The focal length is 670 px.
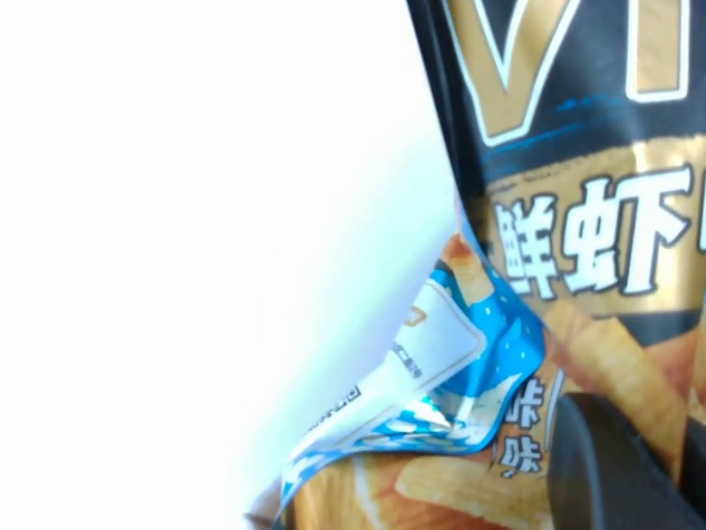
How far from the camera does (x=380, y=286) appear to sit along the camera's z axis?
0.348m

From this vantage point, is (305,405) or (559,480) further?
(305,405)

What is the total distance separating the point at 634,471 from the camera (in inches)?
3.33

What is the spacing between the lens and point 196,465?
1.194ft

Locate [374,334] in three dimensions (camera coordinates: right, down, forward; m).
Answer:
(0.012, 0.038, 0.364)

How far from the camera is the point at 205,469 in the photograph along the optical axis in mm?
368

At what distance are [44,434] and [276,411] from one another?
4.52 inches

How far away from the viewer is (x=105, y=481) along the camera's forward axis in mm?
354

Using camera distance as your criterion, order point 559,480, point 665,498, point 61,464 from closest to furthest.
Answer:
point 665,498, point 559,480, point 61,464

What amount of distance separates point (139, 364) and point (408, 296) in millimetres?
140

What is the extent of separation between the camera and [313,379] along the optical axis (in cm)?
36.5

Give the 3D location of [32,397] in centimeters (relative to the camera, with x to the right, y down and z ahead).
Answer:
(-15.0, 6.2, 31.7)

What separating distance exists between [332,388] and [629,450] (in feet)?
0.955

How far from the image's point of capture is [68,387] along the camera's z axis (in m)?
0.320

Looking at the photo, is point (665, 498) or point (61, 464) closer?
point (665, 498)

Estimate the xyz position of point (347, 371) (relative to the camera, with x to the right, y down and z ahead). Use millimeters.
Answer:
(-3, 59, 371)

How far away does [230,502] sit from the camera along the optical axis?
38.9 centimetres

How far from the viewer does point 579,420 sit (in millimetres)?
100

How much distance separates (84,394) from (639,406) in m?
0.283

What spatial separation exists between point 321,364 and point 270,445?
0.059m

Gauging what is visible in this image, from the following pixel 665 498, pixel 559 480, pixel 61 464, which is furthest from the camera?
pixel 61 464
